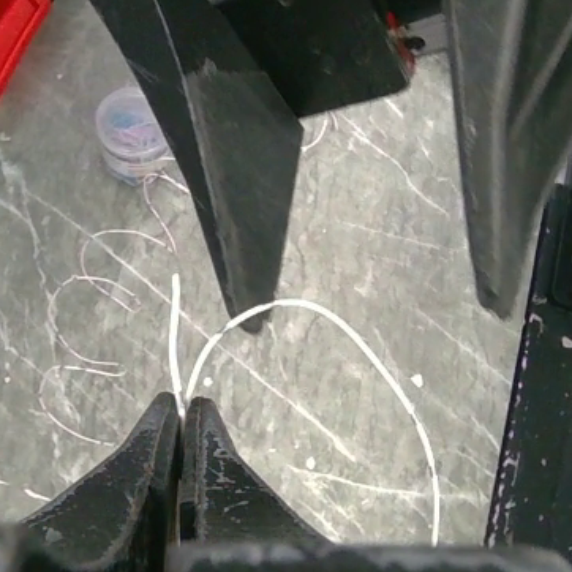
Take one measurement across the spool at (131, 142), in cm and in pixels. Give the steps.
True size: about 6.7 cm
Opposite edges: (109, 95), (147, 175)
Size in pixels = sqrt((147 - 109)^2 + (175 - 95)^2) = 89 px
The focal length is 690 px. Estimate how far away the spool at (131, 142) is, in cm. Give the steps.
Distance = focal length * true size / size in pixels = 690 * 6.7 / 89 = 51.9 cm
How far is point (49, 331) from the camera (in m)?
0.511
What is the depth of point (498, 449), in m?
0.508
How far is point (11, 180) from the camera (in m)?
0.552
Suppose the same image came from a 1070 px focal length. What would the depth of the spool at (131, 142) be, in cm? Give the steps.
Distance = focal length * true size / size in pixels = 1070 * 6.7 / 89 = 80.6 cm
